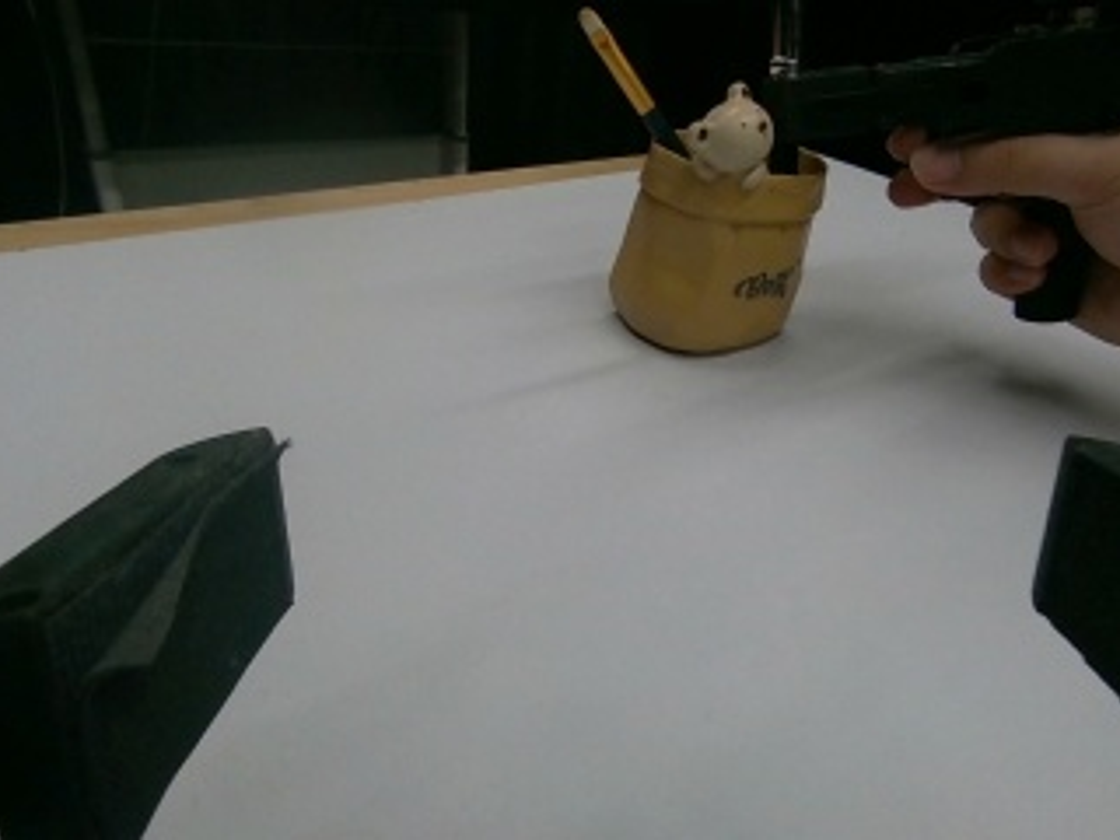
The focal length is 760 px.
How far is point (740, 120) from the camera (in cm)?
27.1
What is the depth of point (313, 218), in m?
0.420
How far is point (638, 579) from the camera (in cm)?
21.2
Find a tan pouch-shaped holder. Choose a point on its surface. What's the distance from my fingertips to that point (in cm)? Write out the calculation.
Where the fingertips would meet: at (650, 471), depth ≈ 11.4 cm
Tan pouch-shaped holder: at (705, 274), depth ≈ 30.5 cm
Forward = object depth - fingertip depth = 30.5 - 11.4 = 19.1 cm
Right of the fingertips ≈ 3.8 cm
Down from the fingertips ≈ -6.6 cm
Straight-line distance = sqrt(forward^2 + right^2 + down^2) = sqrt(19.1^2 + 3.8^2 + (-6.6)^2) = 20.6 cm
